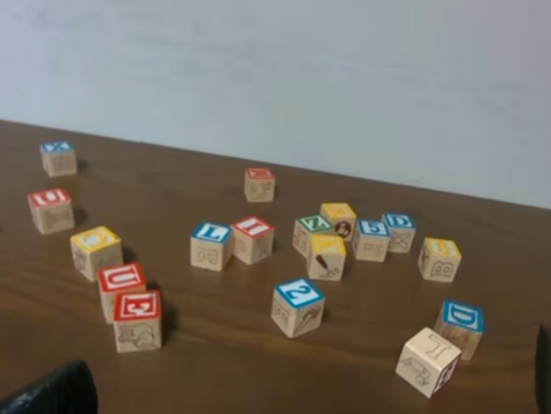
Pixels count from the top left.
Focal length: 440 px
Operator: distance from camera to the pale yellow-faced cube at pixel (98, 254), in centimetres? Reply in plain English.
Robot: The pale yellow-faced cube at pixel (98, 254) lies at roughly 35.6 centimetres from the camera.
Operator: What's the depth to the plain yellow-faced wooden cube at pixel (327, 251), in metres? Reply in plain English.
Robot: The plain yellow-faced wooden cube at pixel (327, 251) has a depth from the camera of 0.396 metres.
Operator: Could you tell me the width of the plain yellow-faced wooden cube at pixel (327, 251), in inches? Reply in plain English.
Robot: The estimated width of the plain yellow-faced wooden cube at pixel (327, 251) is 1.3 inches.
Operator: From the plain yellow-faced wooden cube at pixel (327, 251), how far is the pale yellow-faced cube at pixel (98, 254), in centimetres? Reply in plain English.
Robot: In the real scene, the plain yellow-faced wooden cube at pixel (327, 251) and the pale yellow-faced cube at pixel (98, 254) are separated by 19.2 centimetres, point to point.
